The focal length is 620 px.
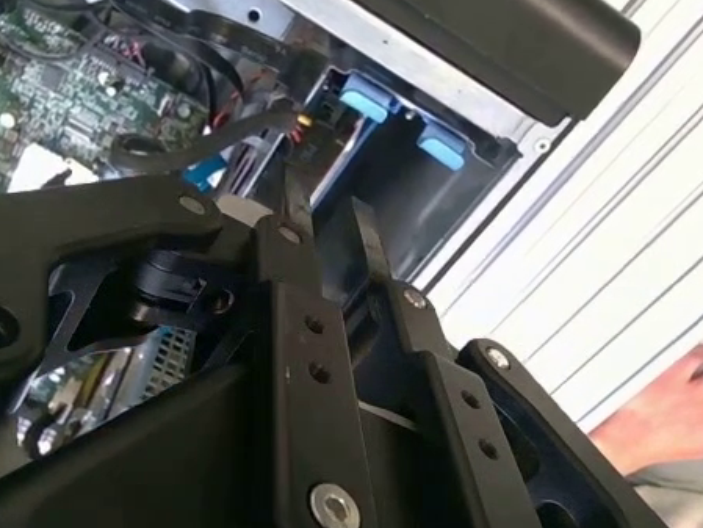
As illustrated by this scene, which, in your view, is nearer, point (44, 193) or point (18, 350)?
point (18, 350)

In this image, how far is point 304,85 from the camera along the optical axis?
0.669 feet

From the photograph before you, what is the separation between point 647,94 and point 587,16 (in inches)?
8.09

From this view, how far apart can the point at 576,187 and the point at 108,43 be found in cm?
28.9

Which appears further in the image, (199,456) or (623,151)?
(623,151)

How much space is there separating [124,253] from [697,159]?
38.2 centimetres

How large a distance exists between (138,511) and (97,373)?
39.9cm

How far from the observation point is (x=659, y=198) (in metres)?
0.40

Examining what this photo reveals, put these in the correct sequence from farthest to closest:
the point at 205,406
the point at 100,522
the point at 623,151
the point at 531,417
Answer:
the point at 623,151
the point at 531,417
the point at 205,406
the point at 100,522

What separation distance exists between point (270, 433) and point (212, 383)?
1.5 centimetres

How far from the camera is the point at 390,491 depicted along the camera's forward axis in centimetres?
8.5

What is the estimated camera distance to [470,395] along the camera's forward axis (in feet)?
0.34

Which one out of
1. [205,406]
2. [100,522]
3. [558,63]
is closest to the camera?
[100,522]

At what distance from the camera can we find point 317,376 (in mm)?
89

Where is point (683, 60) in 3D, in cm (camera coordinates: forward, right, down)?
(35.2, 18.3, -11.3)

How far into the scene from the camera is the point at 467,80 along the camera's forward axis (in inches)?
7.44

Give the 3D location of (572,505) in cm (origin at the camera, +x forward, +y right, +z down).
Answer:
(10.2, 3.4, 3.8)

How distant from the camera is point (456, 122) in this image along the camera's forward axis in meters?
0.21

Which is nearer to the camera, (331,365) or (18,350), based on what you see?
(18,350)

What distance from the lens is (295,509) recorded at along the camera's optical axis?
0.212 ft

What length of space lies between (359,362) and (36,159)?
0.30 m

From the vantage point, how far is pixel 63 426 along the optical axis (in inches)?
16.63

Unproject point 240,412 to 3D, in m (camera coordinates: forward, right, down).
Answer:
(0.083, -0.015, 0.020)
